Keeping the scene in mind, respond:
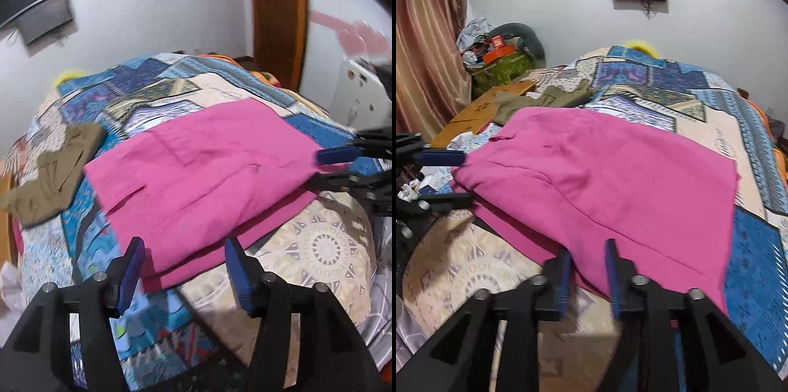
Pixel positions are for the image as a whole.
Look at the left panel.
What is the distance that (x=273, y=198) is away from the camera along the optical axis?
0.457 feet

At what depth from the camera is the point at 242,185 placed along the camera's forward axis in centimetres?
14.6

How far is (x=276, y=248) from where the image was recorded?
5.27 inches

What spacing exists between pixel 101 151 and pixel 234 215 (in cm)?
30.0

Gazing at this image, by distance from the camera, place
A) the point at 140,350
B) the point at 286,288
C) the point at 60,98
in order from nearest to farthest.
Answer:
the point at 286,288 < the point at 140,350 < the point at 60,98

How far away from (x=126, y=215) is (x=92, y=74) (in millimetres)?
1544

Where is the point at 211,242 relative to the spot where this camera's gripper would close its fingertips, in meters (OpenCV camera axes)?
(0.020, 0.000, 0.002)

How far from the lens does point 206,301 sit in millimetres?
123

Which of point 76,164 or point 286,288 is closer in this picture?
point 286,288

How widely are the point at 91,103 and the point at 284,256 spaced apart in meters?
0.675

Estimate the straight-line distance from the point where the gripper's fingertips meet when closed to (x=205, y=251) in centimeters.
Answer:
2.0

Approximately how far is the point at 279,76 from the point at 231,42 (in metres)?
0.706

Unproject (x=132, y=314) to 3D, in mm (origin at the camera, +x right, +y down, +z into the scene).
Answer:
(-54, 103, 130)

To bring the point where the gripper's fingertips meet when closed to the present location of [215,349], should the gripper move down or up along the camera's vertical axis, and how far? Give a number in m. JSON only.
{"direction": "down", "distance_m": 0.073}

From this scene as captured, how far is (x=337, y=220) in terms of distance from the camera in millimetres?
143

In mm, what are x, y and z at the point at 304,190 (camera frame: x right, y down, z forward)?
(109, -5, 163)

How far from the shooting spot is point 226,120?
0.265 meters

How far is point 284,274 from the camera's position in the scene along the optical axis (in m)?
0.119

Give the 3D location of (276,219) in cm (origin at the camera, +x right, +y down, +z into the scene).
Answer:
(6.8, 2.1, 14.7)

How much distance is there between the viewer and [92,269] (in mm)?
169

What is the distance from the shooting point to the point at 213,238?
13.1cm

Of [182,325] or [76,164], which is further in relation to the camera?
[76,164]

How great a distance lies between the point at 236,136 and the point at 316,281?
199 mm

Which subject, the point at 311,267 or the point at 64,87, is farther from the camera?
the point at 64,87

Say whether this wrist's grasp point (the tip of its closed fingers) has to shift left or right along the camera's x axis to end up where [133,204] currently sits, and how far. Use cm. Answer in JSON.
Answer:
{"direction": "left", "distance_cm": 5.2}

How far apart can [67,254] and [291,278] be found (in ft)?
1.087

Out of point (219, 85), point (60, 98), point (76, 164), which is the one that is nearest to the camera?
point (76, 164)
